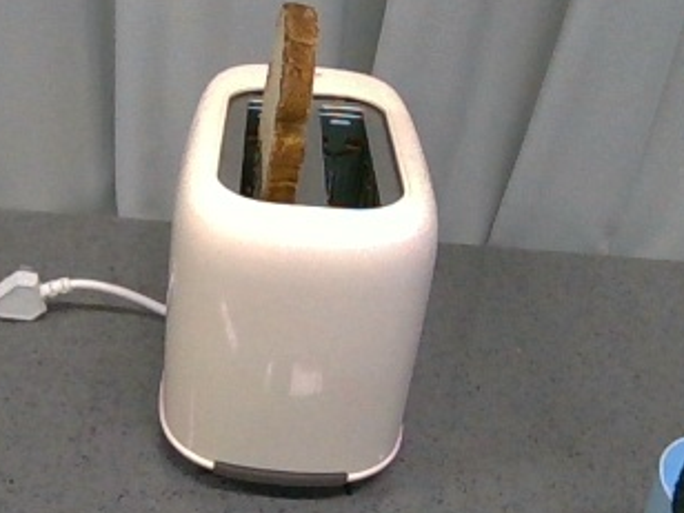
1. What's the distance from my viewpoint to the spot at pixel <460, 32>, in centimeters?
66.0 cm
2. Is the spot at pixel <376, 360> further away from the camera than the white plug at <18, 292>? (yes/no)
no
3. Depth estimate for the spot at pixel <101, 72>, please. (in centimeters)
68.1 cm
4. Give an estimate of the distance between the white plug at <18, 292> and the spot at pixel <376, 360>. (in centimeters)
27.1 cm
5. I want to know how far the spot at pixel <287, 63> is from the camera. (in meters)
0.404 m
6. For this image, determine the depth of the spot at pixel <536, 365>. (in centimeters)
62.1 cm
